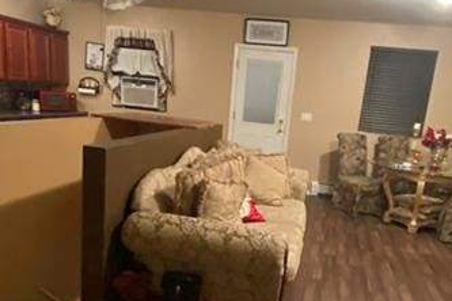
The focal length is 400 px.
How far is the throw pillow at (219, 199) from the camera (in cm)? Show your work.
Edges: (198, 199), (245, 199)
Physical size ≈ 27.7 cm
Size in the image = 245 − 198 = 47 px
Depth = focal length × physical size / size in the image = 400 × 27.7 / 47 = 235.7 cm
